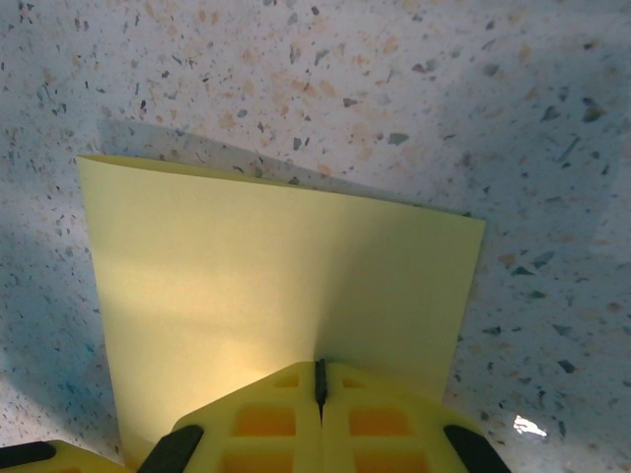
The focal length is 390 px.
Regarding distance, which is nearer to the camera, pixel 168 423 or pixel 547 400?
pixel 547 400

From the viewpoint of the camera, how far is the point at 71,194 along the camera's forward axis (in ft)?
0.383

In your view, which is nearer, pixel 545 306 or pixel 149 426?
pixel 545 306

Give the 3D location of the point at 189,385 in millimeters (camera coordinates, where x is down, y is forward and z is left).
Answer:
(43, 114, 38)

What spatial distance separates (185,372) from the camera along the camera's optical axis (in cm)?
11.3

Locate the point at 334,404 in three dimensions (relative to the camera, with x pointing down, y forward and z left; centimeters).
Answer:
(2.9, 6.9, -0.3)

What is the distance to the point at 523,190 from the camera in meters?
0.066

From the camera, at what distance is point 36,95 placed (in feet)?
0.366

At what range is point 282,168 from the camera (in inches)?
3.33

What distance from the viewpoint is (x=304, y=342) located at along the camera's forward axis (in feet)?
0.306

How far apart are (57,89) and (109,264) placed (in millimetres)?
51

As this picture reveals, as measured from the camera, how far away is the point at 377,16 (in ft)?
0.226

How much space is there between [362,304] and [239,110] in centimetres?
5.1

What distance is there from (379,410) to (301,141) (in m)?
0.055

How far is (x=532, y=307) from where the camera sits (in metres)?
0.071

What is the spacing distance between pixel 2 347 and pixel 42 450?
0.212ft

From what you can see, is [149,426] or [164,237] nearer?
[164,237]
